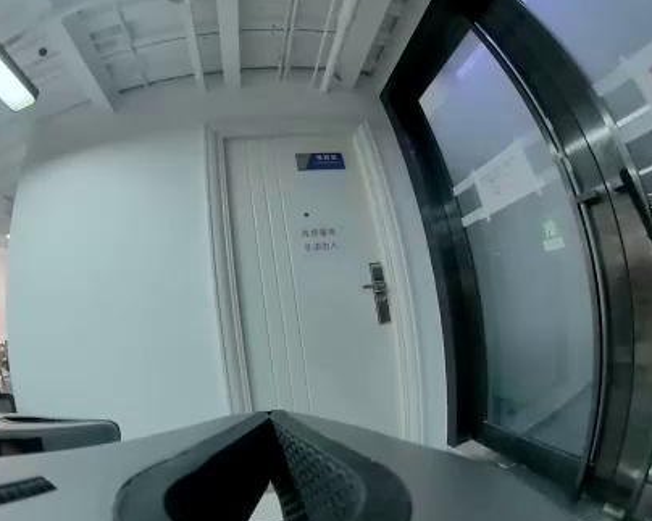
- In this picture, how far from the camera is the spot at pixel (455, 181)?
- 4.4 ft.
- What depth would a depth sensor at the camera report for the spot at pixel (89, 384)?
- 2.4 ft.
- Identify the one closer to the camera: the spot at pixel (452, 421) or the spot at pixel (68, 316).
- The spot at pixel (68, 316).
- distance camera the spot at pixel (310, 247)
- 4.2 ft.
